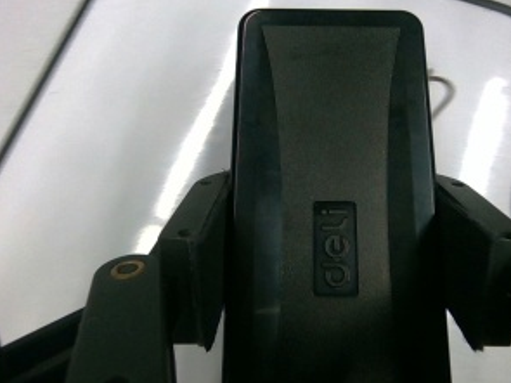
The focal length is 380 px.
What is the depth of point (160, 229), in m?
0.117
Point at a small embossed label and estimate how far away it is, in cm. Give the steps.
Location: (333, 236)
Edges: (336, 201), (336, 295)
Size in the image = 295 − 201 = 94 px
Actual size ≈ 1.9 cm
Depth = focal length × actual size ÷ size in the image = 380 × 1.9 ÷ 94 = 7.7 cm
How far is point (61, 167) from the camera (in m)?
0.122
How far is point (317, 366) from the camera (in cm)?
7.2
